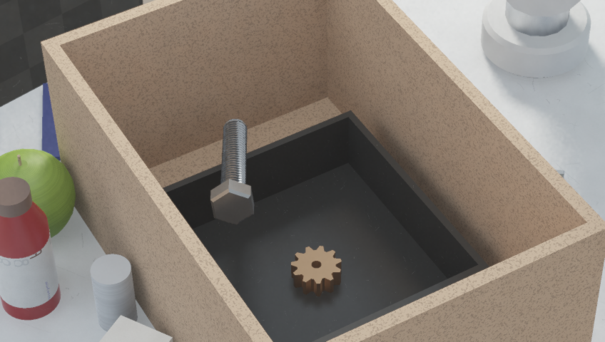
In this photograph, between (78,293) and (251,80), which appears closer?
(78,293)

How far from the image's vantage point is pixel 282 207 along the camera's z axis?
141.7 cm

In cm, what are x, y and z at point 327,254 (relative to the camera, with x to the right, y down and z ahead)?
(2.0, 6.7, 135.8)

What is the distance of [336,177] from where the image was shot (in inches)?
56.71

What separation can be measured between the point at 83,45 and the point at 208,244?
0.635ft

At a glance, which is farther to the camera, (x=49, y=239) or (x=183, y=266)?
(x=49, y=239)

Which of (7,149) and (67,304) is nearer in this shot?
(67,304)

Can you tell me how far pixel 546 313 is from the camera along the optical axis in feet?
3.946

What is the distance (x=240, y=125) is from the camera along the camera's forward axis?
4.560ft

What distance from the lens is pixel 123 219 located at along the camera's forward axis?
4.251 ft

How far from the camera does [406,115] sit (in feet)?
4.526

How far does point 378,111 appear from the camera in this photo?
142.7cm

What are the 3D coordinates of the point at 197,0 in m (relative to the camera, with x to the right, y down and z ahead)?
(-0.083, -0.136, 1.361)

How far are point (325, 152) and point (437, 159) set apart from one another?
4.48 inches

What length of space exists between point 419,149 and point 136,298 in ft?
0.844

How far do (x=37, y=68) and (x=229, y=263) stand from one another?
600 millimetres

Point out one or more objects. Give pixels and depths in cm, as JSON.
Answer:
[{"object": "bin", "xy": [336, 212], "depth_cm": 141.2}, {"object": "bottle", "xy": [26, 254], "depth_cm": 129.1}]

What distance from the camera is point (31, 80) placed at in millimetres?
1897
